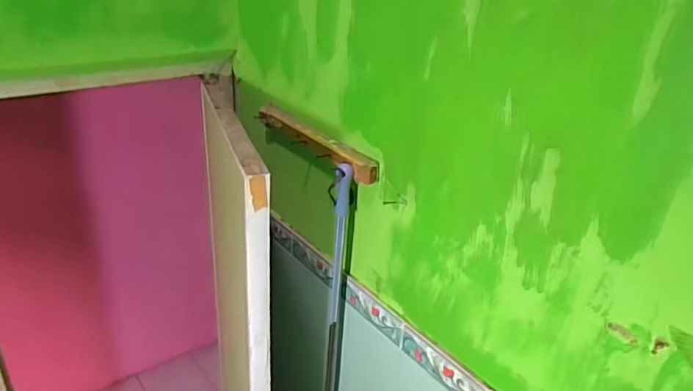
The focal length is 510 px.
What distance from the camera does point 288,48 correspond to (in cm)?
114.5

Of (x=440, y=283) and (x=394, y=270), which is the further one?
(x=394, y=270)

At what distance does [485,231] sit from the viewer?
2.607 feet

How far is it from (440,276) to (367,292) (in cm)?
24.0

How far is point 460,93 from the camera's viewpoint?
0.781 metres

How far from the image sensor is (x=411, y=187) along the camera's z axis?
0.902 metres

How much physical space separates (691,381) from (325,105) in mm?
780

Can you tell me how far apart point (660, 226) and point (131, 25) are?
1120mm

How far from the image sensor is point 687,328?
0.581 metres

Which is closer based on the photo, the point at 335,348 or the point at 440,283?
the point at 440,283

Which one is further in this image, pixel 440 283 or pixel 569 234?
pixel 440 283

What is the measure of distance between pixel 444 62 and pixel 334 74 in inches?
11.49

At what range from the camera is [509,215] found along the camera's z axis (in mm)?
752

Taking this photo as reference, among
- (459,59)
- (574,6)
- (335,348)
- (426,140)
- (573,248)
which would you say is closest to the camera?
(574,6)

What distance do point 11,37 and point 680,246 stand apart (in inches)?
47.41

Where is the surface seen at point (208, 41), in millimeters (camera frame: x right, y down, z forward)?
(-354, -396, 1313)

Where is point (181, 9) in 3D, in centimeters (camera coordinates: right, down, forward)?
(-39.4, -44.5, 122.0)

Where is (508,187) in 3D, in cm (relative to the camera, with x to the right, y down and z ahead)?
(23.5, -1.2, 74.1)

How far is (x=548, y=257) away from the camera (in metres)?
0.712

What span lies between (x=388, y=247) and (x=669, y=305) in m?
0.503

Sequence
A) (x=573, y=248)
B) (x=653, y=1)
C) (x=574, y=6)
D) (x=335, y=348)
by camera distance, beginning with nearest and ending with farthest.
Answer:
(x=653, y=1)
(x=574, y=6)
(x=573, y=248)
(x=335, y=348)

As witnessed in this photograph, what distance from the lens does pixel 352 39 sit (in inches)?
37.99

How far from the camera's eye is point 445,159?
824 millimetres
